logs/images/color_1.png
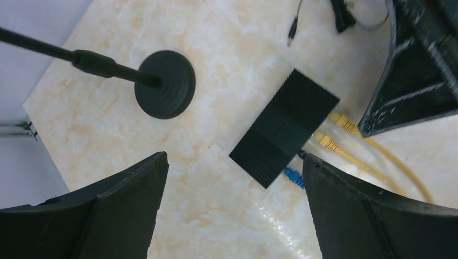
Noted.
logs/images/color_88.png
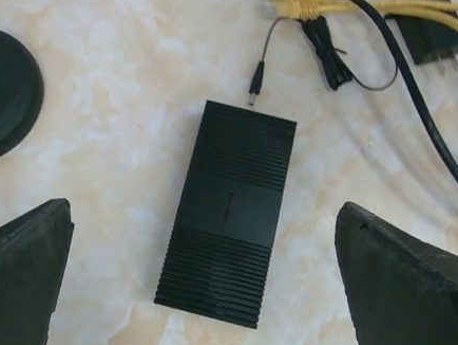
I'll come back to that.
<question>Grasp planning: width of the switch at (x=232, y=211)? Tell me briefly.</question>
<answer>Close to 0.064 meters.</answer>
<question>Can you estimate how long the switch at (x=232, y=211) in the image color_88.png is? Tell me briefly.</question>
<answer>About 0.137 meters, I think.</answer>
